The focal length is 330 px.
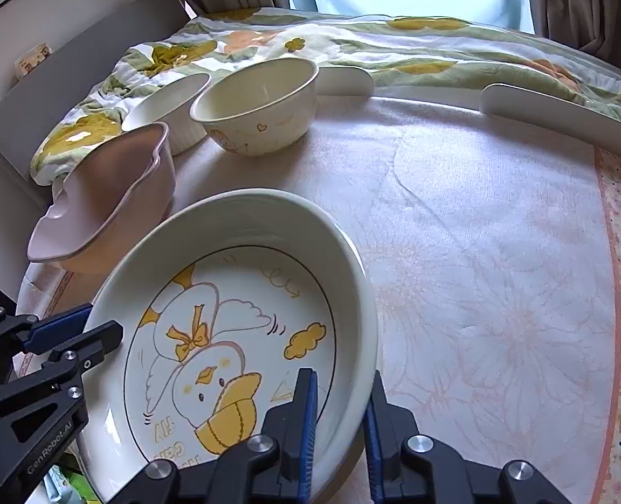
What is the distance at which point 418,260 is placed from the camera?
0.589ft

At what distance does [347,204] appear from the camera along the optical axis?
21.6 centimetres

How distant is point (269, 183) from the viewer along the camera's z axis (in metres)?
0.25

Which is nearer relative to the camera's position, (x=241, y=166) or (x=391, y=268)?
(x=391, y=268)

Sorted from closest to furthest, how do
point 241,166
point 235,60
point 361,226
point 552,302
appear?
point 552,302 < point 361,226 < point 241,166 < point 235,60

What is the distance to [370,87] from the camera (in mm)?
279

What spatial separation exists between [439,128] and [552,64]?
727 millimetres

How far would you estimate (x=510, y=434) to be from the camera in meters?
0.12

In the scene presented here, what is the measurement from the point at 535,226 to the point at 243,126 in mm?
216

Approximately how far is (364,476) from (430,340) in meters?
0.07

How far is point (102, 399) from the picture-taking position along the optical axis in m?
0.15

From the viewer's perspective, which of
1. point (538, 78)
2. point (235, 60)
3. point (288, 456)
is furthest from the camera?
point (235, 60)

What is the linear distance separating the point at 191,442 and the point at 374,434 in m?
0.10

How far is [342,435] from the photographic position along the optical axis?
88mm

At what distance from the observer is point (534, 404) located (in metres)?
0.12

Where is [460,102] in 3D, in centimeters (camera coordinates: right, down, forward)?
(25.3, -27.1, 49.5)

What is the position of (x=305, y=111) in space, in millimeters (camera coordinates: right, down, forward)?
(-5, -117, 256)

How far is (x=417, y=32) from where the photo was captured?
766 mm

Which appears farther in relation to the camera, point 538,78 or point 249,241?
point 538,78

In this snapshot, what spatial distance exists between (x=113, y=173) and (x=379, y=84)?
1.495 feet

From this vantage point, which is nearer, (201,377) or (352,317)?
(352,317)

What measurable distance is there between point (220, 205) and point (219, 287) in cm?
4.6

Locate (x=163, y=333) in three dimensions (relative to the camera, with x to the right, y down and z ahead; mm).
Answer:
(-88, 45, 178)
